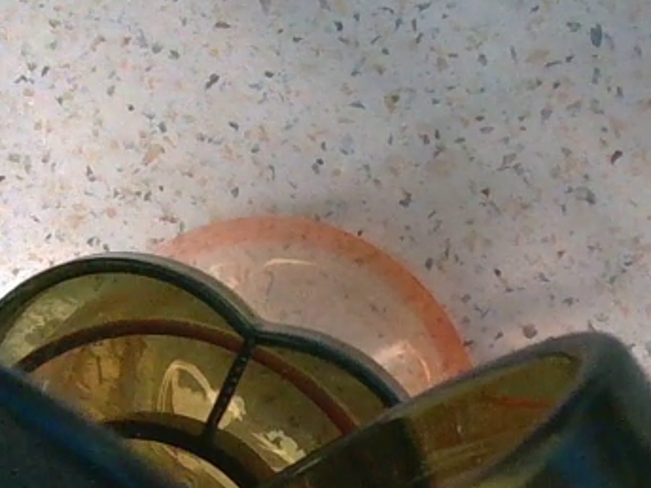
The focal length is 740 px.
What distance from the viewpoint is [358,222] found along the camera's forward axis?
0.631 ft

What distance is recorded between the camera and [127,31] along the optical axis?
200 millimetres

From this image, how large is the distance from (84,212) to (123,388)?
10.7 centimetres

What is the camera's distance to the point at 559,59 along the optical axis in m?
0.18

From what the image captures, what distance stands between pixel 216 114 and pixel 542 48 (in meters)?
0.08

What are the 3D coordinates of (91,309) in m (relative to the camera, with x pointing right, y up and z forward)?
(-0.034, -0.010, 0.108)

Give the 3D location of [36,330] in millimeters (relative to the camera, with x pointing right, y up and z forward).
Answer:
(-42, -13, 109)

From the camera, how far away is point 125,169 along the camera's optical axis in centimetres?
20.2

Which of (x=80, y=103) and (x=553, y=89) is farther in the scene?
(x=80, y=103)

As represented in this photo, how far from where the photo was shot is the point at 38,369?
0.359 ft

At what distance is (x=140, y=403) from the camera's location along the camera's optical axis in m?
0.11

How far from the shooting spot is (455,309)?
18.9 cm

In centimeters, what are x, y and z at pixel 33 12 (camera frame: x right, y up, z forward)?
(-7.7, 6.1, 20.4)

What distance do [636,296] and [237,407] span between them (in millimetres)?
119

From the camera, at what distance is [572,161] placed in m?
0.18

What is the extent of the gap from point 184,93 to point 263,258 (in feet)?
0.16

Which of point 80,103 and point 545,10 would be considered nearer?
point 545,10

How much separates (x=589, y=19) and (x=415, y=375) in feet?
0.32

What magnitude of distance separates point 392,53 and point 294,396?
0.366 feet

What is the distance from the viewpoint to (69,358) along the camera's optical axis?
109 millimetres
